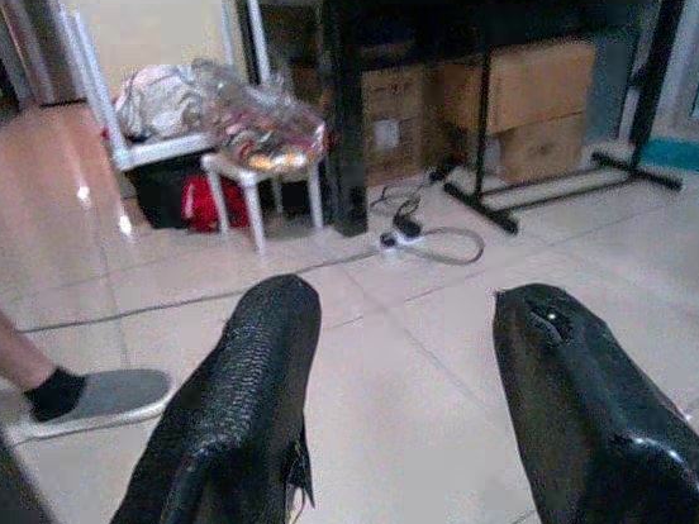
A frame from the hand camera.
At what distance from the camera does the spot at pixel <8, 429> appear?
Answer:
~3 ft
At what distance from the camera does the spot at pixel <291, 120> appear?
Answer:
~4 ft
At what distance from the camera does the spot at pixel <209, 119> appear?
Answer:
~4 ft
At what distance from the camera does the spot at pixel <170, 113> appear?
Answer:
~5 ft
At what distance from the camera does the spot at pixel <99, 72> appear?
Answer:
~4 ft
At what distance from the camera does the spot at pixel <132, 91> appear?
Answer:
~5 ft
